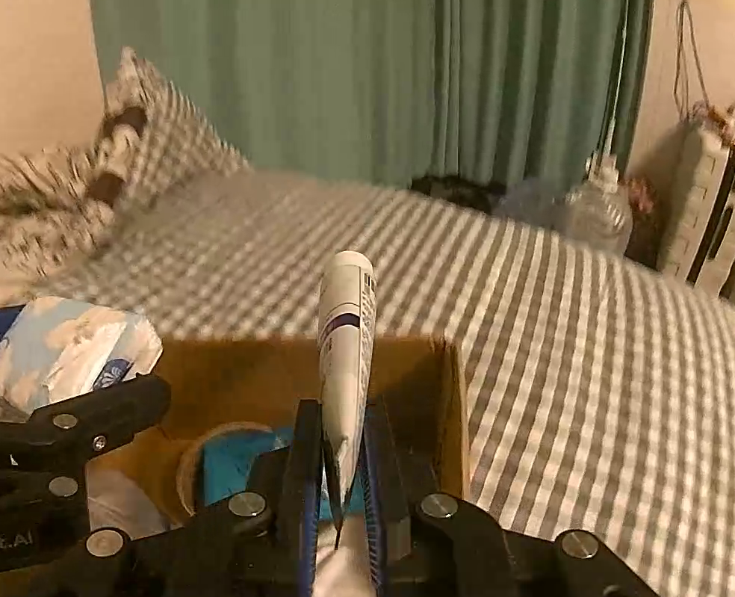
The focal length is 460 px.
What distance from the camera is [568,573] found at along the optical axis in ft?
0.197

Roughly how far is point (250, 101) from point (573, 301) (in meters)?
0.929

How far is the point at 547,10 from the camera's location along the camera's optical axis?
1.577 m

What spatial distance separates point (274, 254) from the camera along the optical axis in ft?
1.592

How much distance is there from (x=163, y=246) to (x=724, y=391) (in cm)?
60.5

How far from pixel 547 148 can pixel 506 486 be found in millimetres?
1962

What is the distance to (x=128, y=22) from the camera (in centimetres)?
65.1

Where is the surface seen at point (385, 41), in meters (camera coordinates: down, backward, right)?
(-0.925, -1.483, 0.077)

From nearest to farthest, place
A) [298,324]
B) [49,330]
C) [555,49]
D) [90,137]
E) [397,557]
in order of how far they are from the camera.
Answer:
[397,557] → [49,330] → [298,324] → [90,137] → [555,49]

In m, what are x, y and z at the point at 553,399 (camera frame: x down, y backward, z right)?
(0.076, -0.324, 0.141)

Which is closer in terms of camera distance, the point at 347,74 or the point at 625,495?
the point at 625,495

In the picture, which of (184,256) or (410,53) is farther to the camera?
(410,53)

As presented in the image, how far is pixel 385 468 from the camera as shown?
0.092 metres

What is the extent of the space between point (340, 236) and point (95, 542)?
46.2 centimetres

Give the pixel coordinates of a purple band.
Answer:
(344, 320)

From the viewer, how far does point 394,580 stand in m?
0.065

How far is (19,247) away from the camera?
440mm

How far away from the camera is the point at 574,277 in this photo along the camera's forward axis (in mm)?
431
